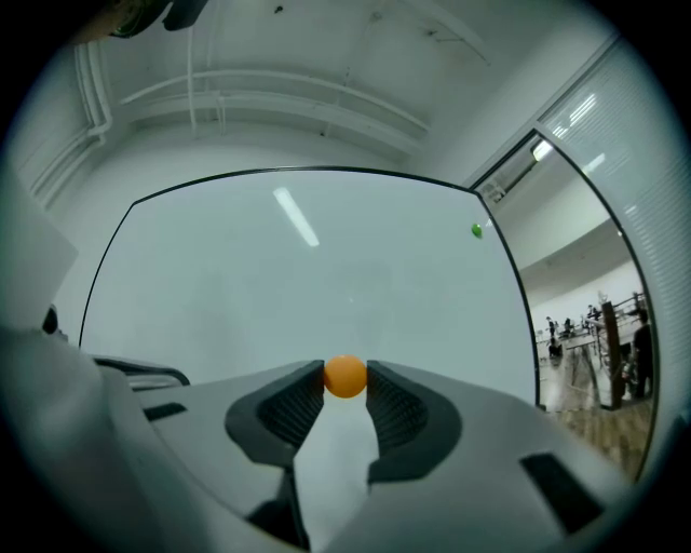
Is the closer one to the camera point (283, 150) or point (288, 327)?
point (288, 327)

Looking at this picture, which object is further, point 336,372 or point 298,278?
point 298,278

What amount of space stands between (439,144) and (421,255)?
6.015 feet

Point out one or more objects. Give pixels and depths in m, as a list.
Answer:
- magnet (346, 378): 0.102 m

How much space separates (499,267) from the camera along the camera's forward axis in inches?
10.91

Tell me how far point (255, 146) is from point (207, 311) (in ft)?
5.463

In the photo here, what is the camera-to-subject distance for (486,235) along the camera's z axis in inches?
12.20

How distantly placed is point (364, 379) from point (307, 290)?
0.150 m

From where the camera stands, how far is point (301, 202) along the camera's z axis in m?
0.293

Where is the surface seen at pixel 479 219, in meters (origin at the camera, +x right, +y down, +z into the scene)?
(0.334, -0.146, 0.331)

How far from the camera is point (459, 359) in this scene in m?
0.199

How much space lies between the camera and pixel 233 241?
0.246 m

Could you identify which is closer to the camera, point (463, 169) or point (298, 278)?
point (298, 278)

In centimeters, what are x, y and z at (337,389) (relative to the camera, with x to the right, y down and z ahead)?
(-0.7, 7.8, 10.1)

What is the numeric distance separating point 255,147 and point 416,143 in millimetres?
1695

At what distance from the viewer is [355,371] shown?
0.103 m

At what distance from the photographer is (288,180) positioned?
320 mm

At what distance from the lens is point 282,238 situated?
0.256 meters
